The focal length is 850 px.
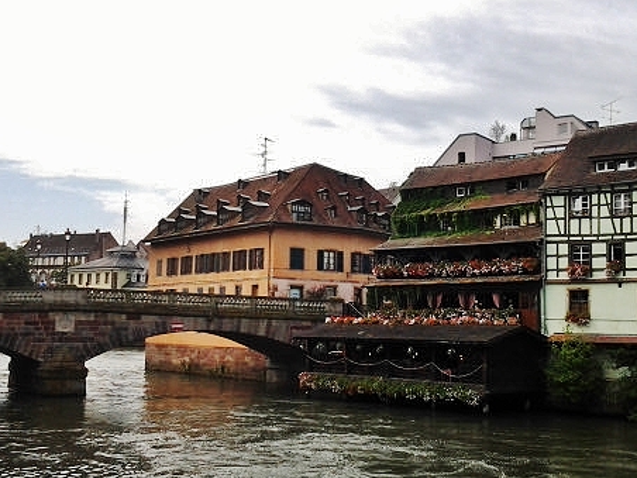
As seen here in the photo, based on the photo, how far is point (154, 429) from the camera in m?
34.8

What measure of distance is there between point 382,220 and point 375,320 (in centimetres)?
2261

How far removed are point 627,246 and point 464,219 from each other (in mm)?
10185

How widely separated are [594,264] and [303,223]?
25.7m

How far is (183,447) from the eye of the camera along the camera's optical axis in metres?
30.0

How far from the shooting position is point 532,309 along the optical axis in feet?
137

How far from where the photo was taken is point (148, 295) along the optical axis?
4634 cm

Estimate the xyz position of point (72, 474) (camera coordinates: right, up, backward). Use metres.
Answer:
(-7.12, -6.83, -25.27)

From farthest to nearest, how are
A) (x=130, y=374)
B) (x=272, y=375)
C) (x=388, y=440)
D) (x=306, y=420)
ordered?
(x=130, y=374) → (x=272, y=375) → (x=306, y=420) → (x=388, y=440)

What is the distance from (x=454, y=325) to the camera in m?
41.2

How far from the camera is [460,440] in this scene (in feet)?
101

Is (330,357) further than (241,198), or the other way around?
(241,198)

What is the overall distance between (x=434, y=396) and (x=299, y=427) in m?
7.66

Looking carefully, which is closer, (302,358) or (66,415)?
(66,415)

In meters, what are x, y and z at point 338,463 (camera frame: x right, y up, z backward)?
(0.65, -6.99, -26.67)

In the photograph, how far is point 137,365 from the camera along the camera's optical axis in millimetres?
76803

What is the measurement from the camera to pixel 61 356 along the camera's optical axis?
4355cm

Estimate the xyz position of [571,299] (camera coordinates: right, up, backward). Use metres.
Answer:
(12.08, -2.90, -40.03)

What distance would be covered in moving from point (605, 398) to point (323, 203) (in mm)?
31532

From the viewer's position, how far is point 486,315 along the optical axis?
4131 centimetres

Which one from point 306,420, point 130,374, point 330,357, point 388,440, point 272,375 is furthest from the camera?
point 130,374

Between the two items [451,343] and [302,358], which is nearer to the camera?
[451,343]

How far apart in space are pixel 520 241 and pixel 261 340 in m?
17.5
